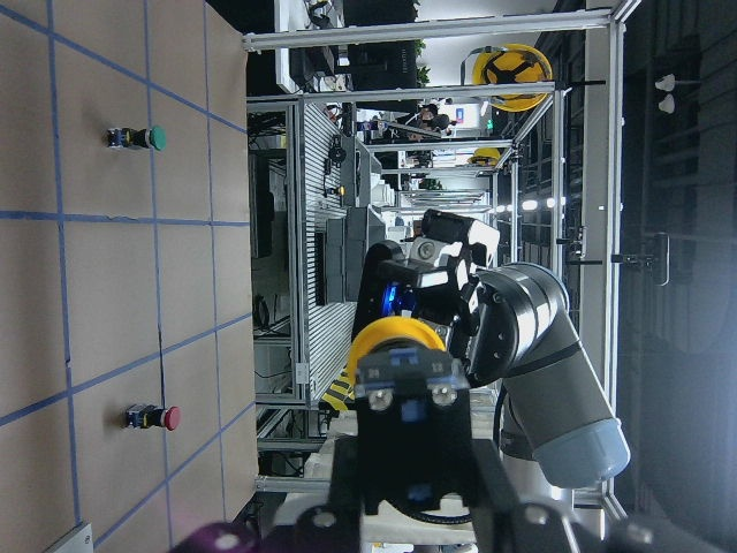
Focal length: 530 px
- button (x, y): (172, 418)
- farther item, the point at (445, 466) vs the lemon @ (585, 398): Not in this picture
